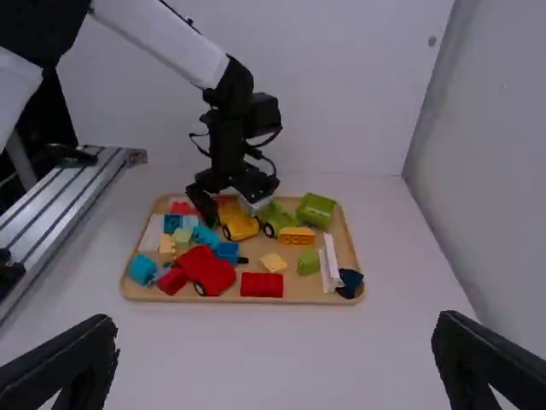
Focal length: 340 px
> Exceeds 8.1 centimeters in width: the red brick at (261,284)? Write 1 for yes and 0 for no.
0
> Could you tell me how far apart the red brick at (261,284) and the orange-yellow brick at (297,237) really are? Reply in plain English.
Close to 12.3 centimeters.
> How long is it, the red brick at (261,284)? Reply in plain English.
Somewhere around 6.4 centimeters.
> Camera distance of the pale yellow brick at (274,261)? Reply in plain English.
Estimated at 54.6 centimeters.
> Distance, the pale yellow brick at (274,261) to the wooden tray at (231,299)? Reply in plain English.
9.4 centimeters or so.
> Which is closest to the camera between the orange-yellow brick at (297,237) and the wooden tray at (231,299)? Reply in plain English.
The wooden tray, it seems.
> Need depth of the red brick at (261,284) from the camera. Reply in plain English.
Roughly 50.4 centimeters from the viewpoint.
